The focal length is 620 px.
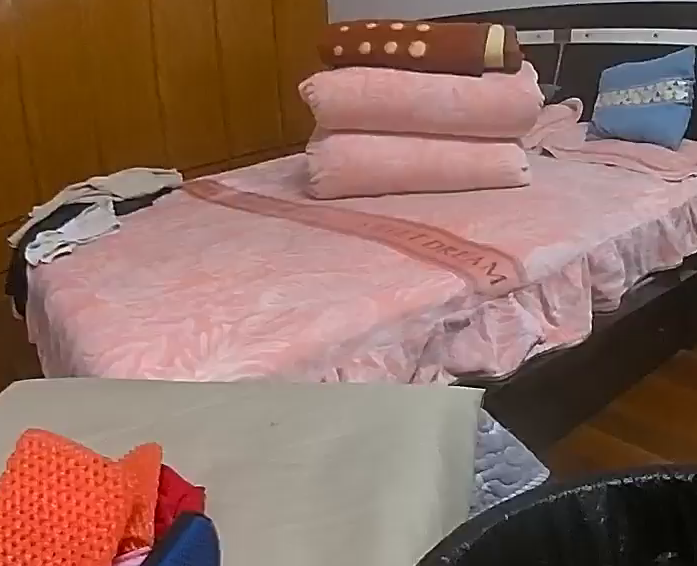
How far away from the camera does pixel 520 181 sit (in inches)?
60.88

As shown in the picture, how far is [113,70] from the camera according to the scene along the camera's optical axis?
3057mm

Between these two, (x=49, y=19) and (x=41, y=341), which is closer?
(x=41, y=341)

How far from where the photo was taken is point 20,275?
1786 mm

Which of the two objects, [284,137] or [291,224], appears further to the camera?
[284,137]

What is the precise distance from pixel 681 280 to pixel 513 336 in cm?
64.0

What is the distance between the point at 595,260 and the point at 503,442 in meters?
0.736

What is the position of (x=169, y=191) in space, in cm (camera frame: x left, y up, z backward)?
(64.8, 33.0, -213.1)

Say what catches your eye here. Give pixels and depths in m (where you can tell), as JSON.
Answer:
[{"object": "net", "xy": [53, 535]}, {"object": "black bag", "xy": [668, 478], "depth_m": 0.375}]

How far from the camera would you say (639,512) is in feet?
1.238

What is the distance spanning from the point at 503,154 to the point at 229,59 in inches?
95.22

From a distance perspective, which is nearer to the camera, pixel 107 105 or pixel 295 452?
pixel 295 452

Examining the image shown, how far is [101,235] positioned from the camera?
1.641m

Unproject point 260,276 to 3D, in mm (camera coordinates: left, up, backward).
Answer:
(163, 13, -1128)

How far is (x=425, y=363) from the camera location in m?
0.998

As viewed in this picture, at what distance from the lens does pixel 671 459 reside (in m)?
1.123

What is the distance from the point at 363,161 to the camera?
1573 millimetres

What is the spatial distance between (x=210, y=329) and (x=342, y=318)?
20.2 cm
